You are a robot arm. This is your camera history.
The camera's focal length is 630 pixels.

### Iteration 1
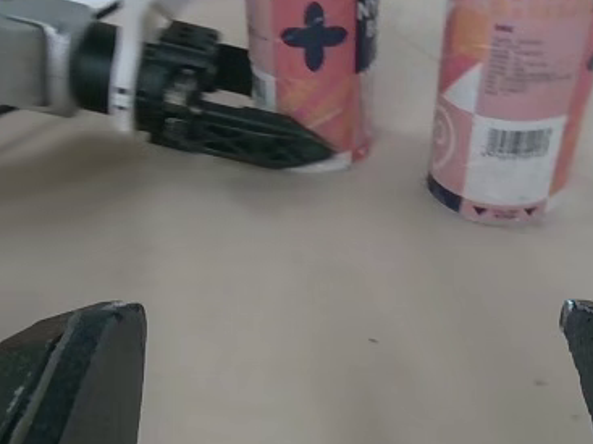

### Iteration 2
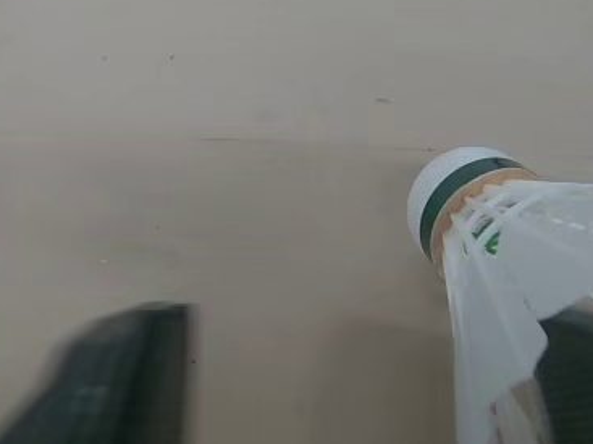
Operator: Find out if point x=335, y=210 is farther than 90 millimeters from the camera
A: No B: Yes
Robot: B: Yes
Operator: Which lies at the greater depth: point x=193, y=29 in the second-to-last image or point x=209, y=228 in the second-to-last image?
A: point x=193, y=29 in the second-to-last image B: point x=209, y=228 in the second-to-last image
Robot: A: point x=193, y=29 in the second-to-last image
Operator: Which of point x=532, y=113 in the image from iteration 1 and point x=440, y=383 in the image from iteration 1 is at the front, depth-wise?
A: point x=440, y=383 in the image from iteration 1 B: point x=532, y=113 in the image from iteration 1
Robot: A: point x=440, y=383 in the image from iteration 1
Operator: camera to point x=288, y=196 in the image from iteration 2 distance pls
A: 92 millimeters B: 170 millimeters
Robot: B: 170 millimeters
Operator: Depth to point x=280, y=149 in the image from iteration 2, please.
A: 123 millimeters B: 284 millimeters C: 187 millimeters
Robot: C: 187 millimeters
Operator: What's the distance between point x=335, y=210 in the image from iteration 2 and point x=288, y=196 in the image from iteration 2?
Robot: 15 millimeters
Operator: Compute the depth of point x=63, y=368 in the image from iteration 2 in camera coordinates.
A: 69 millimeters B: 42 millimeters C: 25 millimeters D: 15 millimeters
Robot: A: 69 millimeters
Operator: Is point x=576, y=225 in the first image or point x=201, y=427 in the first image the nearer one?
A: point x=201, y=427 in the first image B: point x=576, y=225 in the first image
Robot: A: point x=201, y=427 in the first image
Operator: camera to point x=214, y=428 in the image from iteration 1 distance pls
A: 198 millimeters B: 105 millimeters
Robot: A: 198 millimeters
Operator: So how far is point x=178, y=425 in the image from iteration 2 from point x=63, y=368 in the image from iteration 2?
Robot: 17 millimeters
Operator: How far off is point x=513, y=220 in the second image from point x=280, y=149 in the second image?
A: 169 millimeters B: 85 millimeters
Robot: B: 85 millimeters
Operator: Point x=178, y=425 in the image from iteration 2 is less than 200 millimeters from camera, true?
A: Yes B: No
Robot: A: Yes
